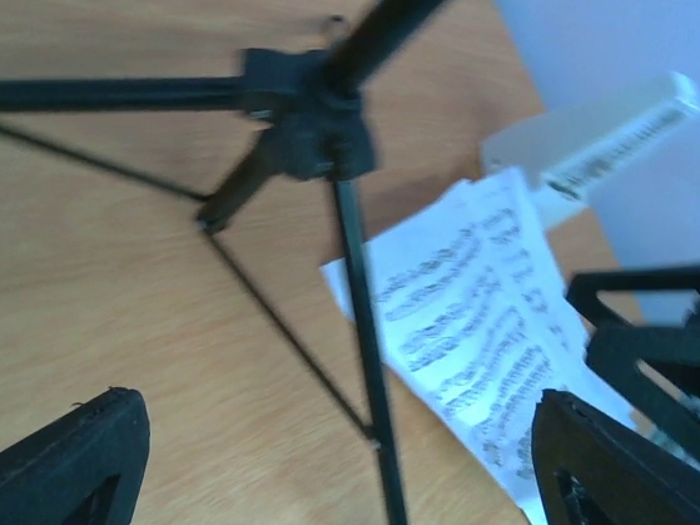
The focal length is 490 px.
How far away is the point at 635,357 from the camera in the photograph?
16.1 cm

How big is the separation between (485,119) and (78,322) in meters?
0.506

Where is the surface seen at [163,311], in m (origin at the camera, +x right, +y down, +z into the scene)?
(-0.114, 0.030, 0.298)

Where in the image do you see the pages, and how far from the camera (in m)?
(478, 310), 0.440 m

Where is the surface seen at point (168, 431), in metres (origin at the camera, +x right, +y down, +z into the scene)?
(-0.103, 0.096, 0.278)

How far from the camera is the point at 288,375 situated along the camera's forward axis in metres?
0.334

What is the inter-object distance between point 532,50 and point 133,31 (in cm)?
62.9

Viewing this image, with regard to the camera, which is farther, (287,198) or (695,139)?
(695,139)

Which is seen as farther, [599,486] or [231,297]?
[231,297]

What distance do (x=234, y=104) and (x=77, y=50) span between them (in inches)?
8.13

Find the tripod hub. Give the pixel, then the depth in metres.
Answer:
(309, 137), 0.183 metres

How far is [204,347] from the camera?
12.06 inches

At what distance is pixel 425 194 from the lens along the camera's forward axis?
484 mm

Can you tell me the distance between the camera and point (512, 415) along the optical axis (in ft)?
1.463

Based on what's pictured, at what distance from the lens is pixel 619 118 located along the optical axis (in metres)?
0.451

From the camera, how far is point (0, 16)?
0.971ft

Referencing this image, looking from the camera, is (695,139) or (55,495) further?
(695,139)

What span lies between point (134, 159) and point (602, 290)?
11.33 inches

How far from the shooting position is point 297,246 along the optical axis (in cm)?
37.3
